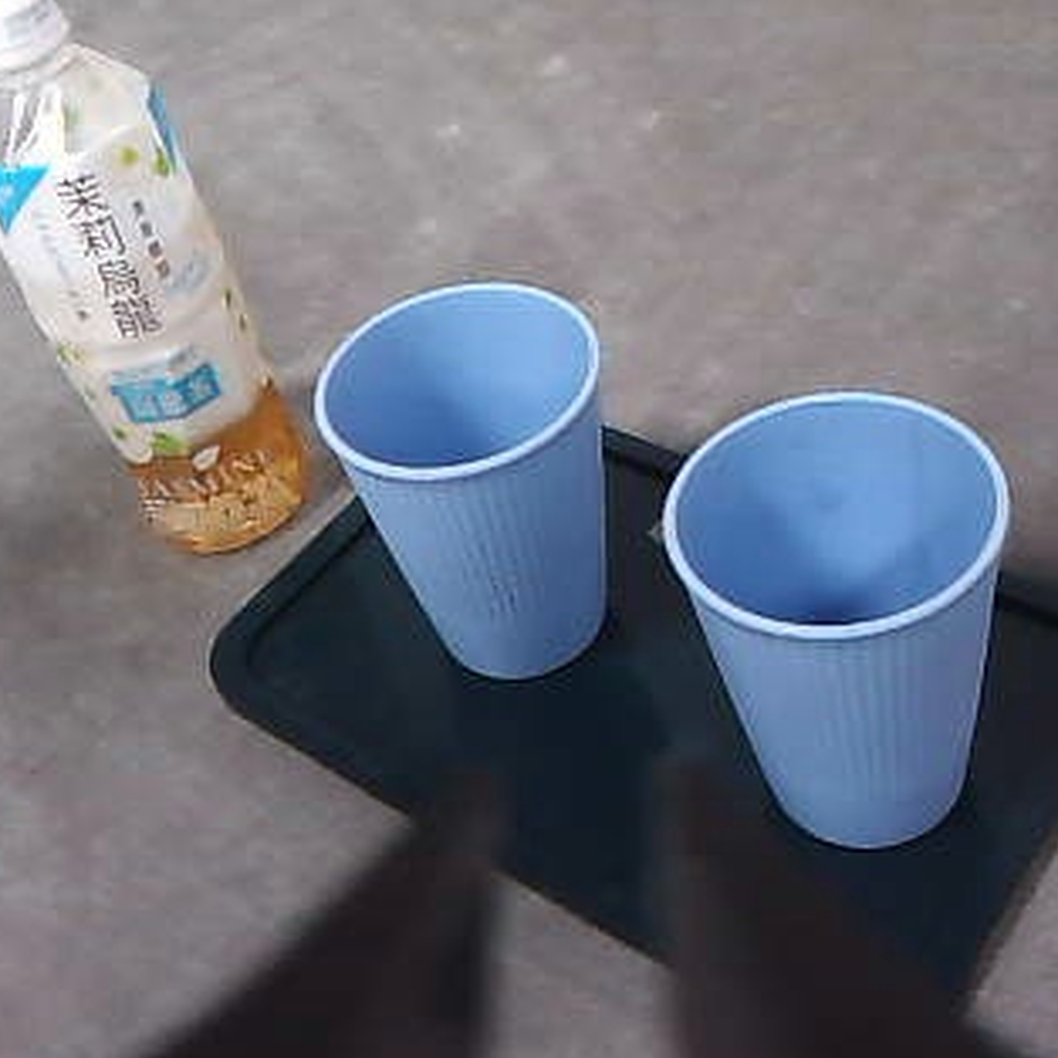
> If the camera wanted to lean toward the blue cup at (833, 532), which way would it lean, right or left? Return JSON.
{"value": "right"}
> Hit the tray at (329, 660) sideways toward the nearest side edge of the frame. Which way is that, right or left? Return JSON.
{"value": "left"}
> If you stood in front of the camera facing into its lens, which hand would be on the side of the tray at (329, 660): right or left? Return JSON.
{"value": "right"}
